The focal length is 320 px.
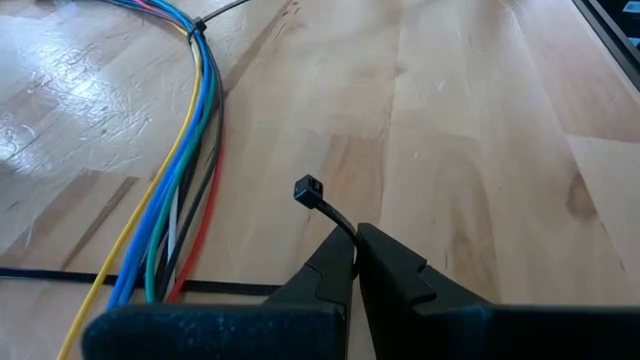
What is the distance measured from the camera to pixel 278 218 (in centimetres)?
12.7

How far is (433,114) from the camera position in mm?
171

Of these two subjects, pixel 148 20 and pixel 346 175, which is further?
pixel 148 20

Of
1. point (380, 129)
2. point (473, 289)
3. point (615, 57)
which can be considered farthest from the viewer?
point (615, 57)

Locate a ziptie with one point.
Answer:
(322, 203)

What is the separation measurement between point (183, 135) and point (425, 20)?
0.655 feet

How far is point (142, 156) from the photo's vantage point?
0.481ft

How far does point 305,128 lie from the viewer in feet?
0.531

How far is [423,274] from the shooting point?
6.9 centimetres

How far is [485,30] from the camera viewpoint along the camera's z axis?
0.778ft

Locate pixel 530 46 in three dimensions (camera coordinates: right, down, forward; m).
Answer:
(0.144, -0.095, 0.222)

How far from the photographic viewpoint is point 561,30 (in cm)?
23.8

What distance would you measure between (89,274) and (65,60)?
0.524 ft

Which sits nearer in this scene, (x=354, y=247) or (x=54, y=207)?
(x=354, y=247)

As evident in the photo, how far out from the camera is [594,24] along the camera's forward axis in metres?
0.246

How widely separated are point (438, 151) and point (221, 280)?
0.363 ft

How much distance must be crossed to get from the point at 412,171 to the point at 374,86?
0.219 ft

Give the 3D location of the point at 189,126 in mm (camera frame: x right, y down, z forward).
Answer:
(-64, -27, 156)
